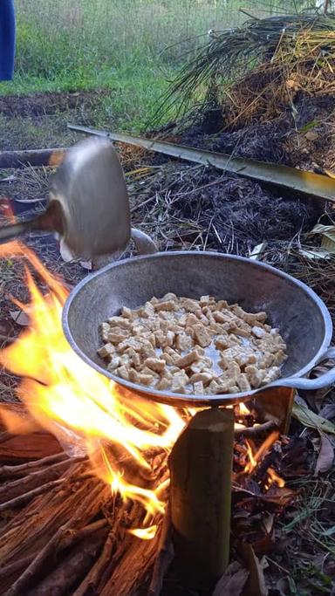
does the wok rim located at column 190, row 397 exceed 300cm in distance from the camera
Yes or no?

No

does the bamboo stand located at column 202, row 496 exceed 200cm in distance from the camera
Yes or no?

No

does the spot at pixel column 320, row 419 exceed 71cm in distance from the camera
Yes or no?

Yes

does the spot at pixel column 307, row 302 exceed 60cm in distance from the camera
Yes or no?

Yes

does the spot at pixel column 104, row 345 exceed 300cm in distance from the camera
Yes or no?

No

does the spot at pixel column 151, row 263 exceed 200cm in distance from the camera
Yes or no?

No

